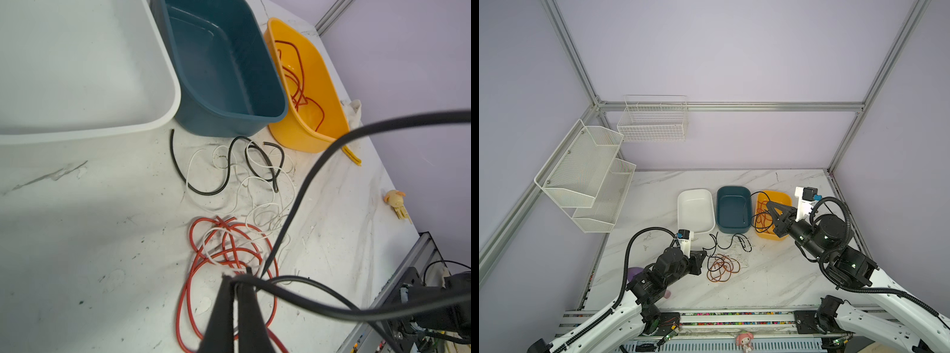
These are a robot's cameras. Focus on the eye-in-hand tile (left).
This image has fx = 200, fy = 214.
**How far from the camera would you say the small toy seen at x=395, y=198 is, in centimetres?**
About 49 centimetres.

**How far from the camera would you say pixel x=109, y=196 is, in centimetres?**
About 19 centimetres.

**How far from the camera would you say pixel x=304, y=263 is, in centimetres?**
About 29 centimetres.

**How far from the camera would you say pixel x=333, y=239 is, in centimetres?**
About 35 centimetres.

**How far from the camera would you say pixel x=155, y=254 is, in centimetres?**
About 20 centimetres.

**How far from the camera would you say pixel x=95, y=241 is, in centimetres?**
About 17 centimetres.

